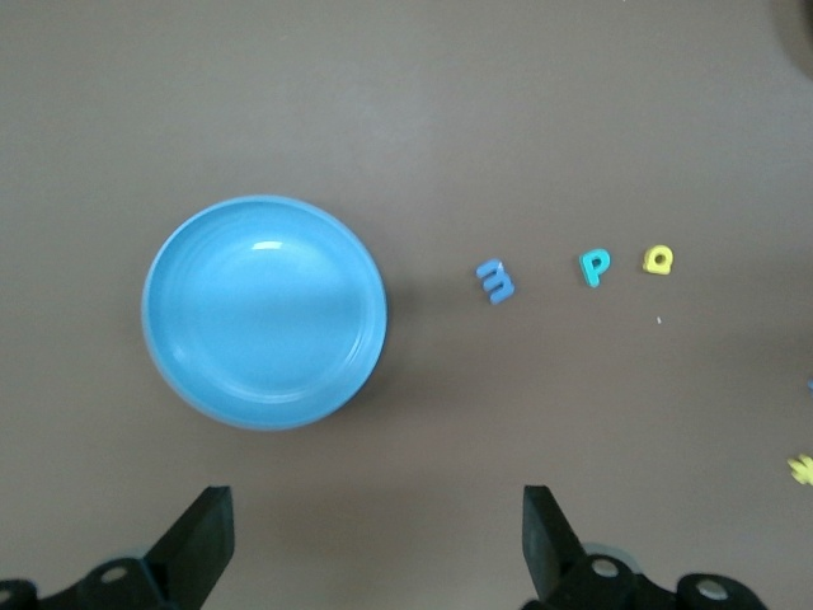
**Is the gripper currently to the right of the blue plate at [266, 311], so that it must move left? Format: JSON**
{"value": true}

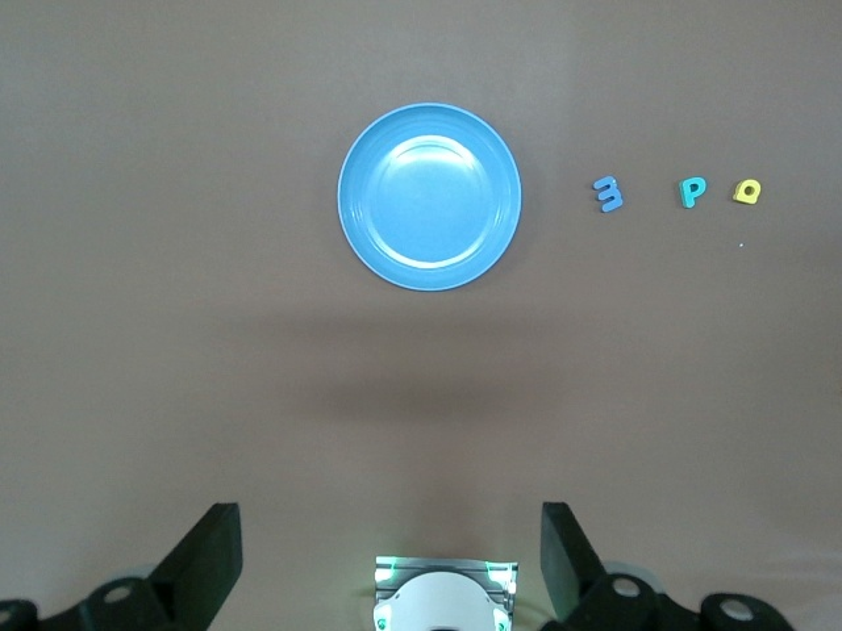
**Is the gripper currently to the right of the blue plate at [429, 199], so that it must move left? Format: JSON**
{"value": false}

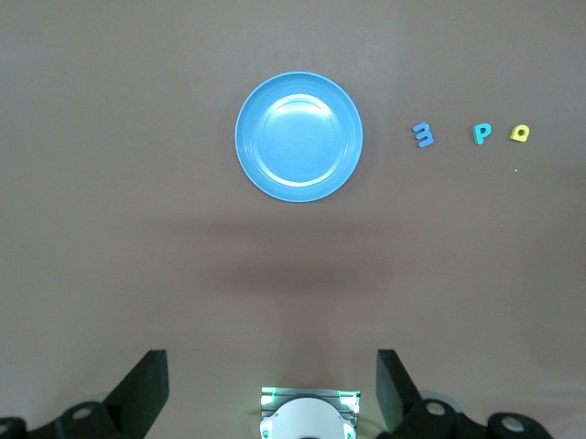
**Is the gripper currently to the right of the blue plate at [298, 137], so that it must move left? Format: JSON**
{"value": false}

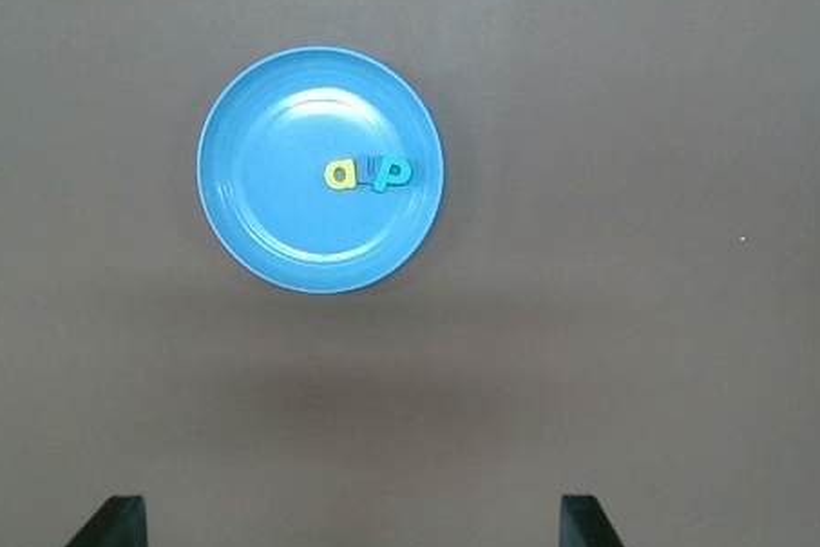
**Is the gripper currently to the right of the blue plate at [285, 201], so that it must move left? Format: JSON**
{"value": true}

